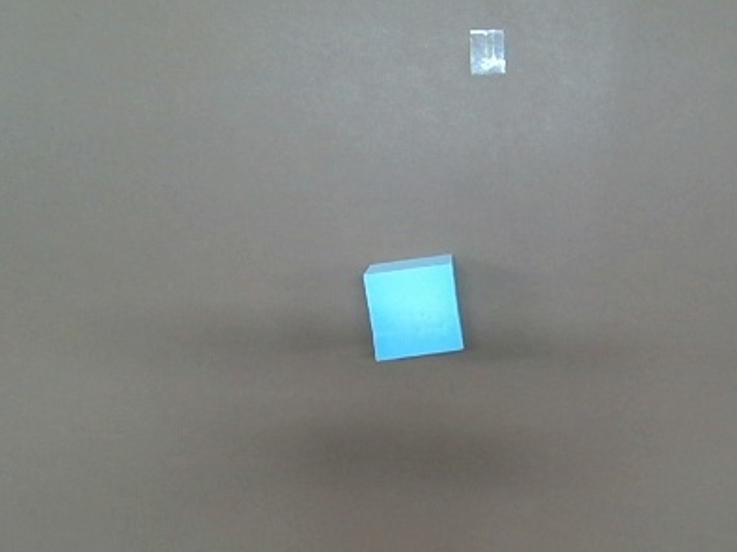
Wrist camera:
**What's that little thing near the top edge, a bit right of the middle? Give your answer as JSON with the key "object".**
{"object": "a small, shiny, silvery or clear rectangular patch"}

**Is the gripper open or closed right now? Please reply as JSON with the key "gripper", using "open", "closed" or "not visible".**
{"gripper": "not visible"}

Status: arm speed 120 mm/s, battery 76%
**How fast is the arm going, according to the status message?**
120 mm/s

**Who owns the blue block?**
Can't tell from the photo.

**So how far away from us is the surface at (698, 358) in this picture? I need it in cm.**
53

